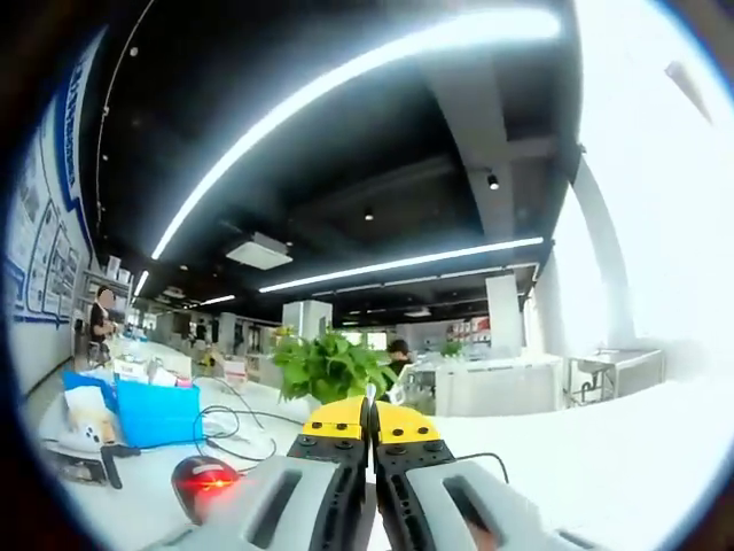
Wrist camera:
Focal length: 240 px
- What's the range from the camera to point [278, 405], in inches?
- About 34.4 in.
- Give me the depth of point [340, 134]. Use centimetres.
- About 194.0 cm.
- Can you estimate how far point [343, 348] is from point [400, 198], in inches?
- About 99.0 in.
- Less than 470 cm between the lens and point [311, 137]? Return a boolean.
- True
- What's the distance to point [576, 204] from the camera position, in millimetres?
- About 2054 mm.
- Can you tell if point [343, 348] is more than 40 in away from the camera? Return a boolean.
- False
